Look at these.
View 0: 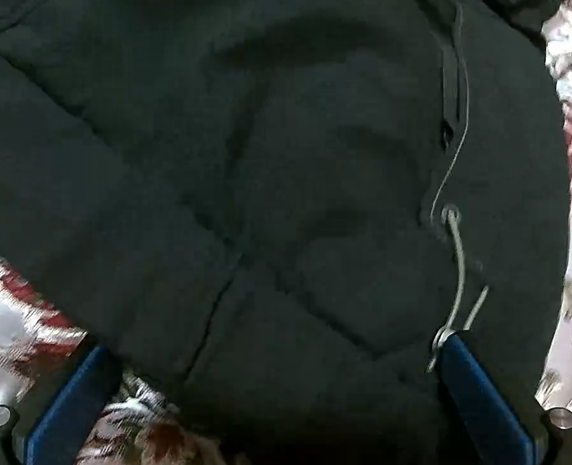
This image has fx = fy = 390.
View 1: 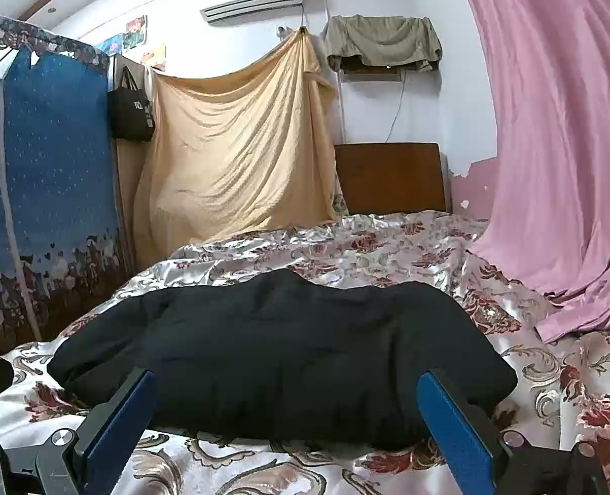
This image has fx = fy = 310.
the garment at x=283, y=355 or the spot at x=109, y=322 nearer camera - The garment at x=283, y=355.
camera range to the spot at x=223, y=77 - 1836 mm.
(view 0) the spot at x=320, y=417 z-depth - 99 mm.
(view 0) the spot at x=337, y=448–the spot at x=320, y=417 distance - 13 mm.
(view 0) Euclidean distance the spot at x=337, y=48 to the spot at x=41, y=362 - 147 mm.
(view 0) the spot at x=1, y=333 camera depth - 90 mm.
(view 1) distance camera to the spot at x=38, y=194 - 831 mm.
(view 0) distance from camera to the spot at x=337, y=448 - 101 mm.
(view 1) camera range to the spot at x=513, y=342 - 347 mm.
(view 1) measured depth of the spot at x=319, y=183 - 1942 mm.
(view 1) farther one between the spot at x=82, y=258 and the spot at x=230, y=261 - The spot at x=82, y=258.
